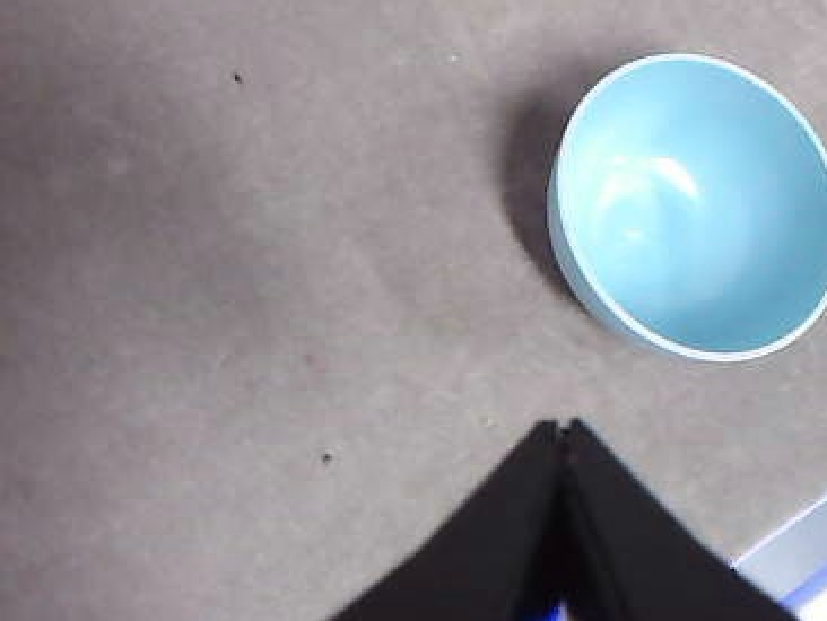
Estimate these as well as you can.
1. The blue bowl at pixel (694,202): left or right of the hand? Answer in a sentence.
For the blue bowl at pixel (694,202), it's right.
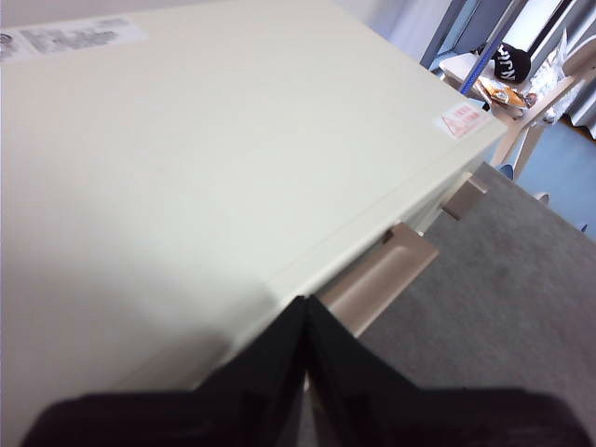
2. The handle at pixel (363,293): left or right of the hand? Answer in a sentence.
For the handle at pixel (363,293), it's right.
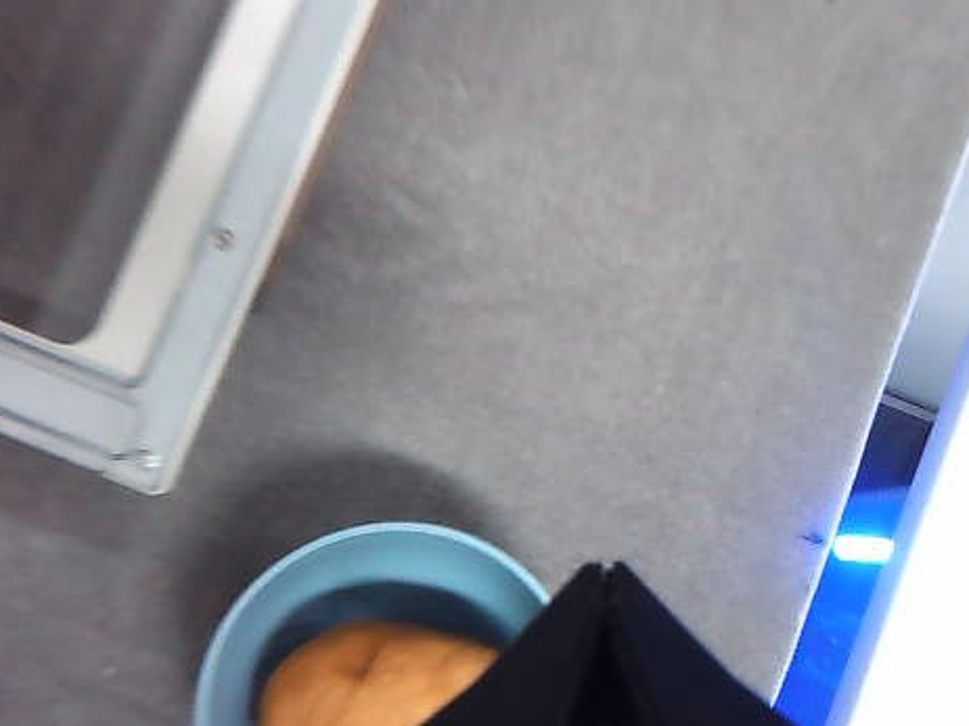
3. The blue bowl at pixel (423,574): left or right of the hand? Answer in a sentence.
For the blue bowl at pixel (423,574), it's left.
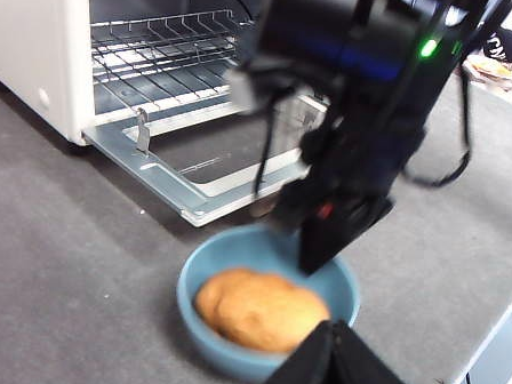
4. The blue bowl at pixel (256,248): left or right of the hand? Answer in a sentence.
For the blue bowl at pixel (256,248), it's left.
